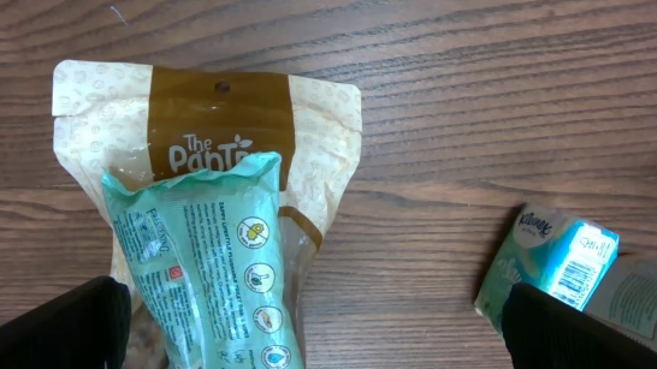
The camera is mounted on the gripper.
[request] Suppose the picture is mirrored left-to-right. Is the barcode at x=587, y=268 then to the right or left of the teal pouch at x=217, y=281?
[reply] Left.
[request] If the small pack at x=528, y=260 is to end up where the teal pouch at x=217, y=281 is now, must it go left or right in the camera view?
[reply] Left.
[request] If the image were mistakenly rotated 180 degrees, which side of centre would the small pack at x=528, y=260 land on, right or left?
[reply] Left.
[request] To retreat from the barcode at x=587, y=268, should a gripper at the image's centre head left or right in the picture?
[reply] Left.
